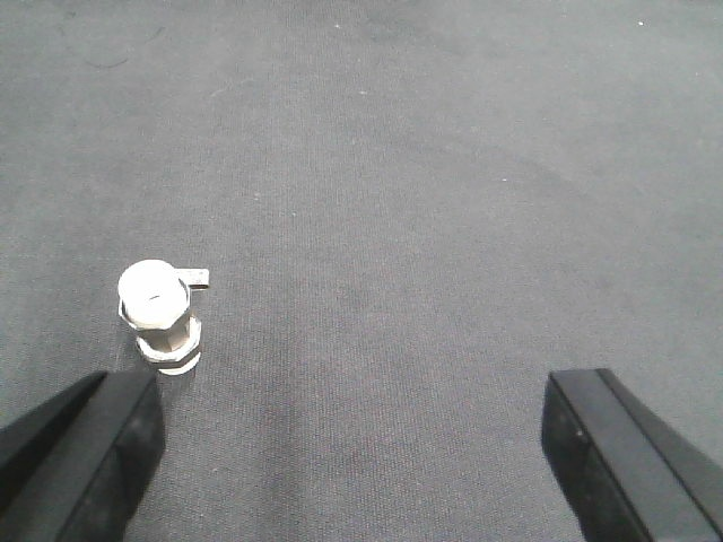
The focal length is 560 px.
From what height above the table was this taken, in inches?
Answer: It's 15.0 inches up.
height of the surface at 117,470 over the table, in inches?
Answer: It's 11.2 inches up.
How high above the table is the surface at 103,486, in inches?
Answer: It's 11.4 inches up.
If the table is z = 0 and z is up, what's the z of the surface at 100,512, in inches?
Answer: It's 11.4 inches up.
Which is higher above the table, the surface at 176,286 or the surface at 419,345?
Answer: It's the surface at 176,286.
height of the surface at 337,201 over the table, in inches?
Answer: It's 0.0 inches up.
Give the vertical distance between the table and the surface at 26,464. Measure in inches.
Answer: Its height is 11.6 inches.
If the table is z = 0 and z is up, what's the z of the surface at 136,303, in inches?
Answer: Its height is 4.0 inches.
